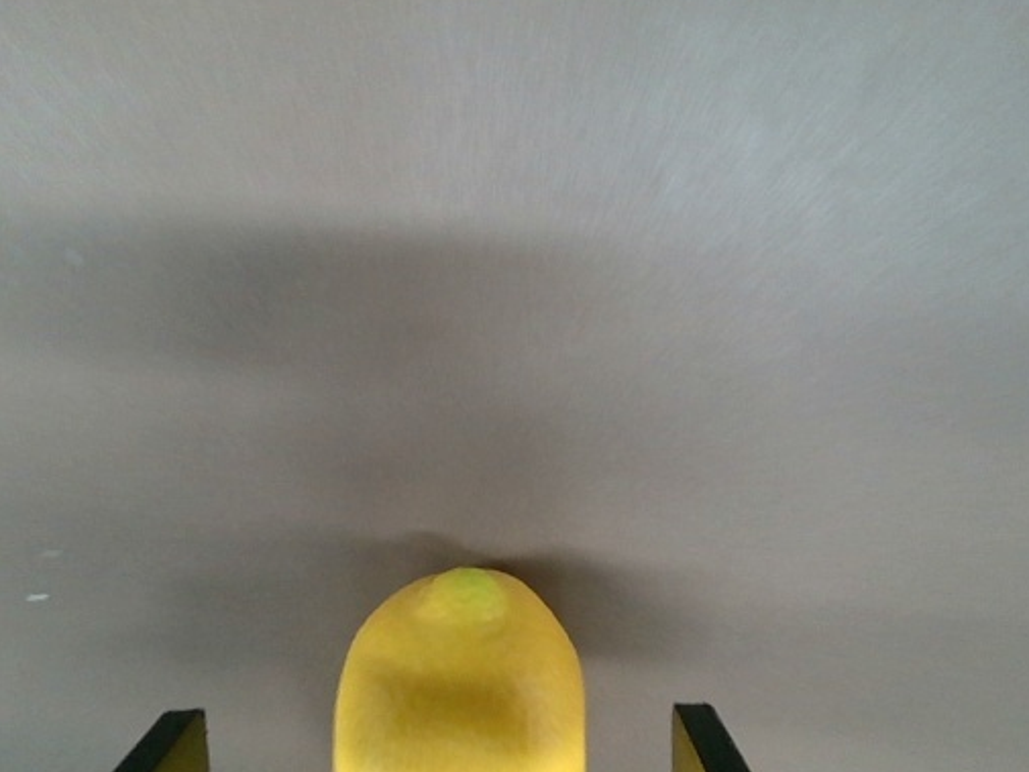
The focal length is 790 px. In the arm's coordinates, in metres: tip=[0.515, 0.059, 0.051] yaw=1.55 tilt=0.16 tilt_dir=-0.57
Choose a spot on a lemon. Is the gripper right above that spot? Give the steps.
Lemon: at (461, 736)
Spot straight below the gripper: (441, 714)
Offset right in the image ≈ 0.004 m
Offset up in the image ≈ -0.004 m
Image right, in the arm's axes = (cos(yaw), sin(yaw)) = (cos(1.55), sin(1.55)) = (0.021, 1.000)
Image up, in the arm's axes = (-sin(yaw), cos(yaw)) = (-1.000, 0.021)
Move = offset right × image right + offset up × image up = 0.004 × (0.021, 1.000) + (-0.004) × (-1.000, 0.021) = (0.004, 0.004) m
Goal = tip + move = (0.515, 0.059) + (0.004, 0.004) = (0.519, 0.063) m
Distance to move = √(0.004² + 0.004²) = 0.006 m
Lined up (within 0.02 m)? 0.006 < 0.02, so yes
